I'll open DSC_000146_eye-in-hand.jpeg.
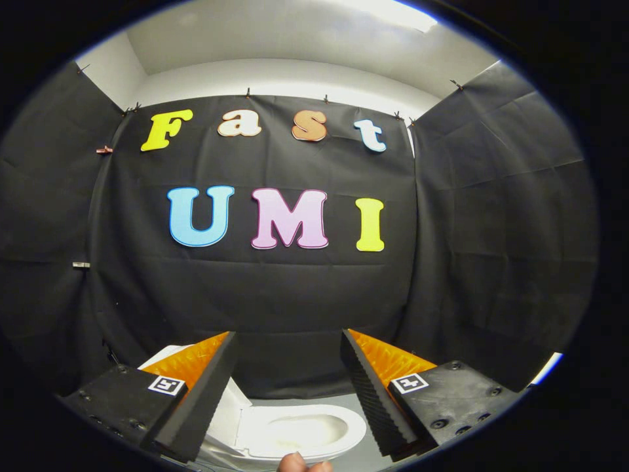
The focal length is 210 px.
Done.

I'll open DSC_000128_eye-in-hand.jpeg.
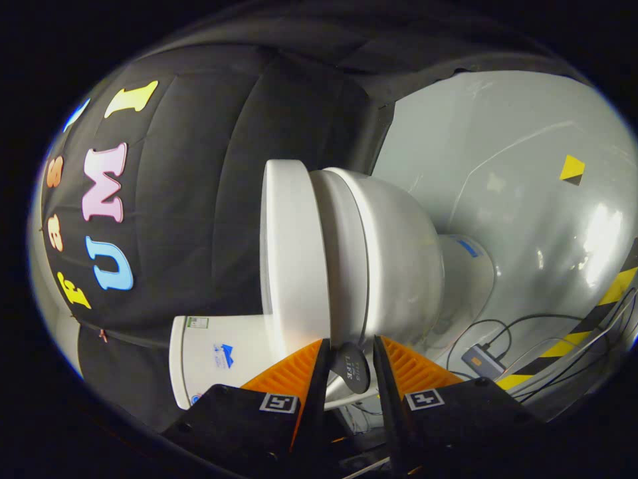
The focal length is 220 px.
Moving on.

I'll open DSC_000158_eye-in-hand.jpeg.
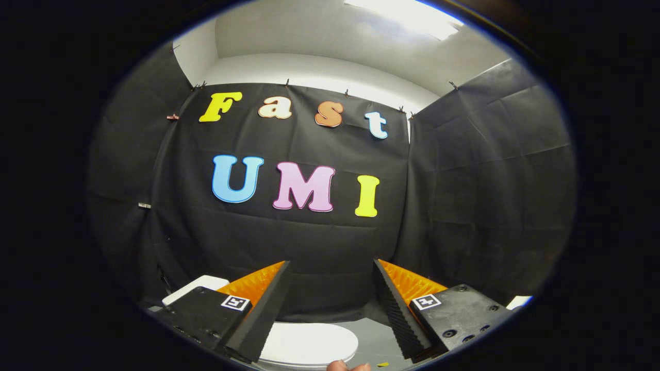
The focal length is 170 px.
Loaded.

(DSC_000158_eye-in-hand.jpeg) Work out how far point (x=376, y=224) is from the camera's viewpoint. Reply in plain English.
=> Around 107.7 cm.
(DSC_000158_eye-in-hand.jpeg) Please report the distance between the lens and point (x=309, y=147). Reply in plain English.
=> That's 103.3 cm.
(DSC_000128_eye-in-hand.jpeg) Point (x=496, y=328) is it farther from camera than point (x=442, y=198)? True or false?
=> false
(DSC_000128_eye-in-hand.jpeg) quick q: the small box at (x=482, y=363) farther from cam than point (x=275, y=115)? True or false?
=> false
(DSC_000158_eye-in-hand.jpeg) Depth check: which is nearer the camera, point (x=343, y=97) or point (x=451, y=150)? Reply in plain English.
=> Point (x=451, y=150), I think.
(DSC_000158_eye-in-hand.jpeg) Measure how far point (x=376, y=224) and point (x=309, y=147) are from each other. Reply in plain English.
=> The distance is about 72.5 cm.
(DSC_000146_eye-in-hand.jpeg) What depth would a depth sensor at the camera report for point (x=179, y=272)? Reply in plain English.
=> It's about 80.5 cm away.
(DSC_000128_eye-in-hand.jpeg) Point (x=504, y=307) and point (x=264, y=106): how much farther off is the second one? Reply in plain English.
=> It's 32.8 cm deeper.
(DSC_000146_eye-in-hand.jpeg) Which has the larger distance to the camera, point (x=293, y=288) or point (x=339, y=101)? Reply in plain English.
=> Probably point (x=339, y=101).
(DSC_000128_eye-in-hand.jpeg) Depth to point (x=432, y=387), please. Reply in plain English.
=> About 6.3 cm.
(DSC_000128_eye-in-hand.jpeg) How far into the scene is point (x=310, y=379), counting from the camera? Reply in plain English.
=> The depth is 8.4 cm.
